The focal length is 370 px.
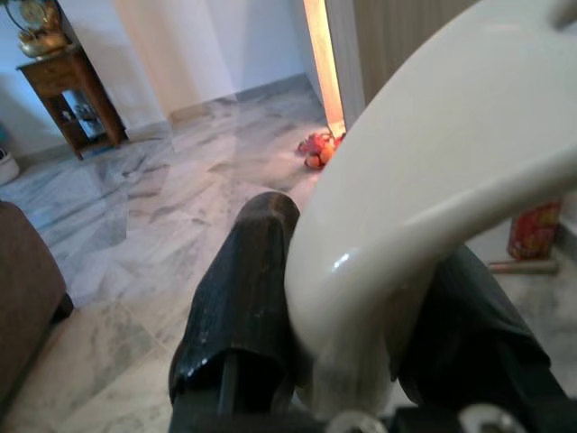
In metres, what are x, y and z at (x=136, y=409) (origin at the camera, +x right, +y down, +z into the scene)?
(-0.391, 0.506, 0.929)

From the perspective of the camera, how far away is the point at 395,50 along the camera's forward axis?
87.5 centimetres

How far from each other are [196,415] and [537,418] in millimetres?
93

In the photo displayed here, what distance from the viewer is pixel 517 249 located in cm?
98.3

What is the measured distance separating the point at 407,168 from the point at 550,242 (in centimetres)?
110.4

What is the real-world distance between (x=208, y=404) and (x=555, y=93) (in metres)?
0.079

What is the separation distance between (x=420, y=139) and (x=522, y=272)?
42.80 inches

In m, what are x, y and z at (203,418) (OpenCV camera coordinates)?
(-0.017, 0.041, 0.071)

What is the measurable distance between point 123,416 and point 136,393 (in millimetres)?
57

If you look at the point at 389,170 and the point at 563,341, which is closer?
the point at 389,170

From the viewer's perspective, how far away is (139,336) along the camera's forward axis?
3.684 ft

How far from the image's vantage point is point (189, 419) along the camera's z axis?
72mm

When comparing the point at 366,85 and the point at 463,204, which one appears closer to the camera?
the point at 463,204

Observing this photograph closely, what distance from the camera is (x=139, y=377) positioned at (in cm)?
100.5

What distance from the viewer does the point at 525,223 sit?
925mm

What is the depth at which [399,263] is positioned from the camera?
6.5cm

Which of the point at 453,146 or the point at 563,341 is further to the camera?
the point at 563,341

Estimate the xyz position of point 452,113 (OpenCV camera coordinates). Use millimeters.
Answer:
(28, -17, 61)

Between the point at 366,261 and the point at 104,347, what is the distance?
1.282m

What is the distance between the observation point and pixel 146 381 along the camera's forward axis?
988 millimetres

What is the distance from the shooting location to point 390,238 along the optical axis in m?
0.064
